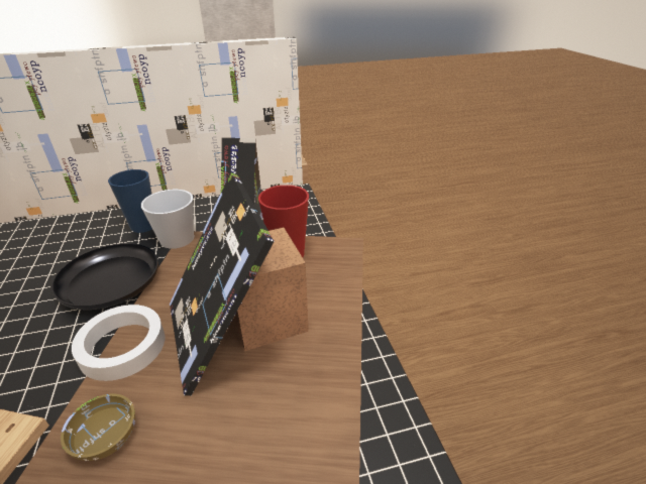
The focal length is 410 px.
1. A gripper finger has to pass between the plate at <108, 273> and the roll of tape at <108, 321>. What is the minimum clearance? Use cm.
2.1
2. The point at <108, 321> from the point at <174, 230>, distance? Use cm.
18.5
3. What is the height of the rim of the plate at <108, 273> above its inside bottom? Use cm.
1.7
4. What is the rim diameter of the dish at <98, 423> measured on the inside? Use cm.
6.3
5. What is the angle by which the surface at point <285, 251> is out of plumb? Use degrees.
90
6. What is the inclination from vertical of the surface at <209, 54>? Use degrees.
0
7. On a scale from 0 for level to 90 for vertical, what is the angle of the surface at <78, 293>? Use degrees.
0
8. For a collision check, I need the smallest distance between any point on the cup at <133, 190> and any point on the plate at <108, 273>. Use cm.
5.9
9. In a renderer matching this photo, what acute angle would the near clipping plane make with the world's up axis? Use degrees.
35
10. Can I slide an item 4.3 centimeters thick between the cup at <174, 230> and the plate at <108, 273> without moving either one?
no
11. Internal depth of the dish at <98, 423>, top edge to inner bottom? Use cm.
1.5
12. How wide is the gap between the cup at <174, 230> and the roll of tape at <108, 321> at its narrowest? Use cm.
15.5
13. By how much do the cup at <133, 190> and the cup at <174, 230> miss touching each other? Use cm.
1.6
